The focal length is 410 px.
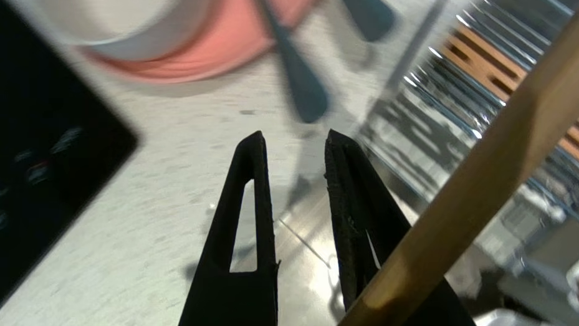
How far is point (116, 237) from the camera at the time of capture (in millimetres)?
273

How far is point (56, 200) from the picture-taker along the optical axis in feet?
0.915

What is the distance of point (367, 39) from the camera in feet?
0.841

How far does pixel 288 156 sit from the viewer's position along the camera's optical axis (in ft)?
0.849

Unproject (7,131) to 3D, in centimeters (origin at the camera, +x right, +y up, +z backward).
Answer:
(-20.9, 2.3, -28.5)

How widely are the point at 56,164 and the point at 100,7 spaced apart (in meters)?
0.115

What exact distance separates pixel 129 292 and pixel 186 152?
10.2cm

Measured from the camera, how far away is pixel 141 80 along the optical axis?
0.932ft

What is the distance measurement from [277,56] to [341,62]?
0.136 feet

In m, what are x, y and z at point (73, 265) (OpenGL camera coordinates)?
(-0.154, -0.072, -0.277)

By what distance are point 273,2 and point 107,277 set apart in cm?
21.5

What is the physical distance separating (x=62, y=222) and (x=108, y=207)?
3.6 cm

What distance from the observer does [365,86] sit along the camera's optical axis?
10.06 inches

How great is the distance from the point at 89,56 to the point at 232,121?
0.392ft

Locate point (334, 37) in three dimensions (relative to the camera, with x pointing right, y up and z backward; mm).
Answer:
(28, 80, -261)

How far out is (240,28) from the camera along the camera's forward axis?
0.265 m

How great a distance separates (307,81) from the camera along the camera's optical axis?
0.859 feet

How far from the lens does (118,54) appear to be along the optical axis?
0.266 m
